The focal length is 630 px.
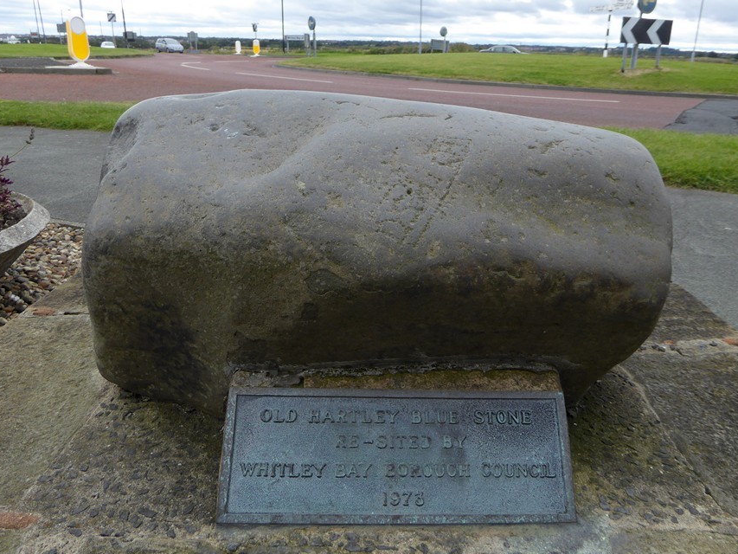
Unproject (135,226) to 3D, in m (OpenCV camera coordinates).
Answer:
(-0.72, -0.16, 1.96)

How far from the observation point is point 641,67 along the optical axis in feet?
54.8

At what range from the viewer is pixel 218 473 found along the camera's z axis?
2030mm

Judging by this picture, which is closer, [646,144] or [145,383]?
[145,383]

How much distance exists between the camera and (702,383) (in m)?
2.57

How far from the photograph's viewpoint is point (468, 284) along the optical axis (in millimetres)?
1863

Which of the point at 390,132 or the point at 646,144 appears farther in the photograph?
the point at 646,144

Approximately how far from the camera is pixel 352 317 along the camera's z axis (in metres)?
1.94

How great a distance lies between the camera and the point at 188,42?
4859 centimetres

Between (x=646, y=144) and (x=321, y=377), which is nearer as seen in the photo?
(x=321, y=377)

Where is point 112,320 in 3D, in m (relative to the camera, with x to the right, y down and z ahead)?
(-0.86, 0.15, 2.13)

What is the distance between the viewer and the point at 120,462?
6.74 feet

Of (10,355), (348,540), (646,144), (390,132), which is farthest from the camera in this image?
(646,144)

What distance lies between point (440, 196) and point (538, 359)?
0.66 m

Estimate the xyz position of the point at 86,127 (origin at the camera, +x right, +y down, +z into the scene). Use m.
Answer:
(-3.57, -1.89, 8.05)

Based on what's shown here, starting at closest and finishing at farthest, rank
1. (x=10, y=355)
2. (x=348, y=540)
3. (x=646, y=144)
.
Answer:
(x=348, y=540) → (x=10, y=355) → (x=646, y=144)

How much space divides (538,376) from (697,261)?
272 cm

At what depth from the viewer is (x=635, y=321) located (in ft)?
6.43

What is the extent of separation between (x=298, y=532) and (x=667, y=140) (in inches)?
270

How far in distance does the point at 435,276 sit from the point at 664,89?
46.1 ft

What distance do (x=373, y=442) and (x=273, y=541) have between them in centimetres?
40

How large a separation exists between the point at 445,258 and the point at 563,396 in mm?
665

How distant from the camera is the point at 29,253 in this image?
4411 millimetres
